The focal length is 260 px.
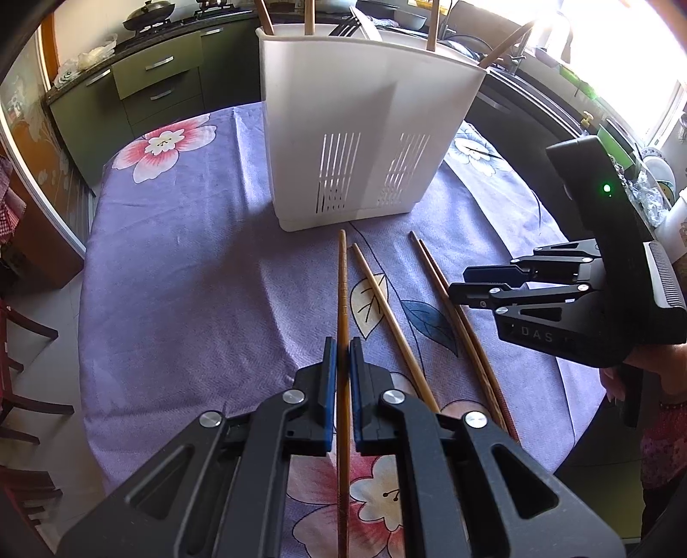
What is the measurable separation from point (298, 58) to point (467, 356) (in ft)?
0.74

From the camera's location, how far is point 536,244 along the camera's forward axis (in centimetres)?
26.6

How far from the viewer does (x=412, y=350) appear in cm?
18.6

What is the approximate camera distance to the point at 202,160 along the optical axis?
0.25 metres

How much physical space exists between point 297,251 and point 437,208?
15.5cm

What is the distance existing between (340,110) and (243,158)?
17.7 centimetres

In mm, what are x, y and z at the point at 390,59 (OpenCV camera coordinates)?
(25, -114, 99)

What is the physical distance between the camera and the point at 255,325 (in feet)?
0.58

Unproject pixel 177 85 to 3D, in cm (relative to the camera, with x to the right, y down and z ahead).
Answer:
(-90.9, -108.6, 94.5)

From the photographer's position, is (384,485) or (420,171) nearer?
(384,485)

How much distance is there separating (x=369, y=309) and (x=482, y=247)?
0.15 meters

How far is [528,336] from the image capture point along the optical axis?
111mm

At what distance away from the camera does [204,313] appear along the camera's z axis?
177 mm

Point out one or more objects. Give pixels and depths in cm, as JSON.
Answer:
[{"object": "purple floral tabletop", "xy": [180, 279], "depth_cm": 18.6}, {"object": "ridged brown chopstick", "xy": [342, 274], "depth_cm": 16.2}, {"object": "white slotted utensil holder", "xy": [365, 128], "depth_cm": 14.1}]

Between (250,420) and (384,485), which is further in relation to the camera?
(384,485)

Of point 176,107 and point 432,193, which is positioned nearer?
point 432,193

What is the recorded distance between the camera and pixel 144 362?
0.15 meters

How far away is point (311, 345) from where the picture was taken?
0.588 feet
